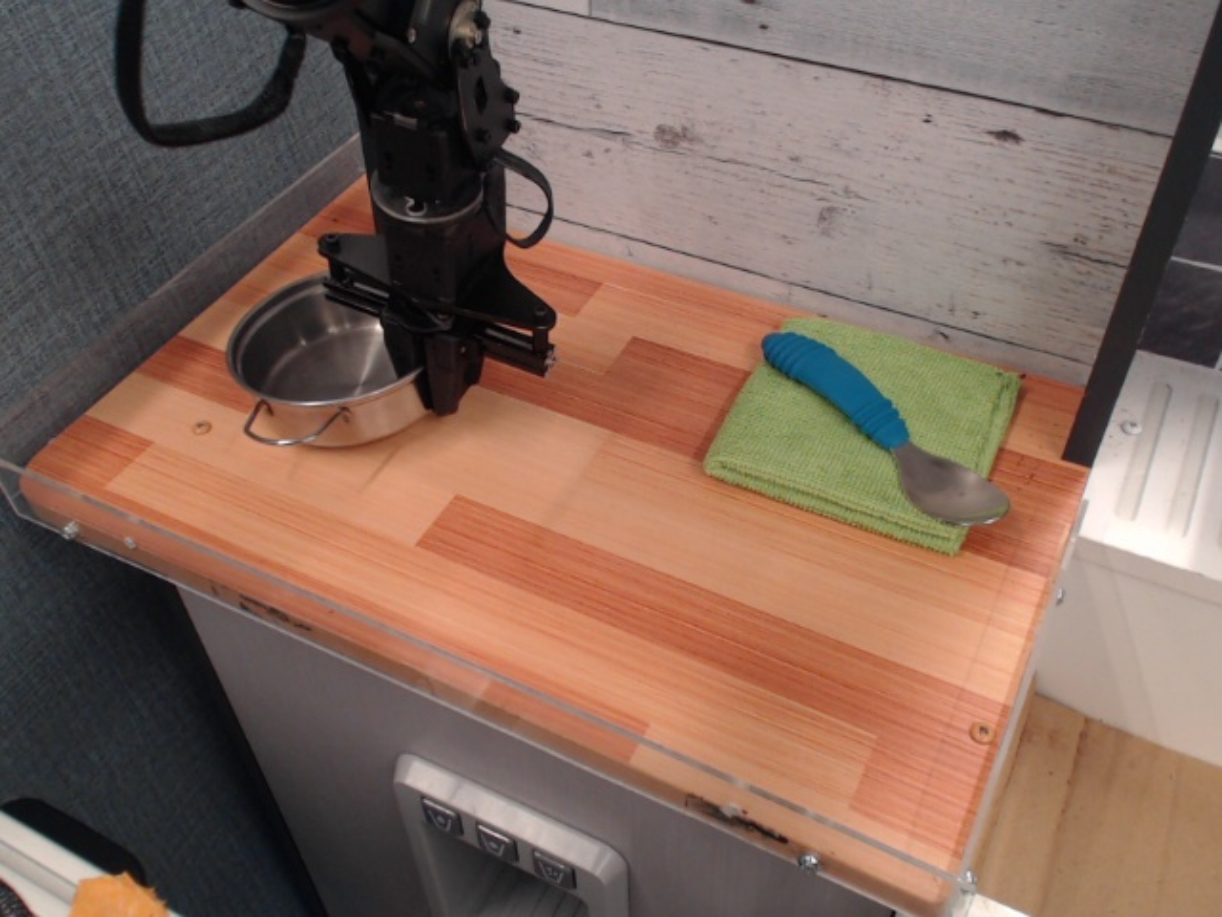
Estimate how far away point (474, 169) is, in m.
0.405
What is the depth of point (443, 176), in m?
0.397
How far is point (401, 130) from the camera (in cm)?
38.7
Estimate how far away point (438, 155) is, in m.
0.390
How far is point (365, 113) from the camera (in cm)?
39.7
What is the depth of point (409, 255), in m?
0.432
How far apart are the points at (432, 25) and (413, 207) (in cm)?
8.4
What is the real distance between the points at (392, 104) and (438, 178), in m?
0.028
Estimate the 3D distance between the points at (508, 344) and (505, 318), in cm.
1.8
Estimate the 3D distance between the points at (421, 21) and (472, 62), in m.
0.039
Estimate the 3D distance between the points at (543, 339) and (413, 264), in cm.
5.7
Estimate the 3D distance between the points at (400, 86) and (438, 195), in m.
0.038
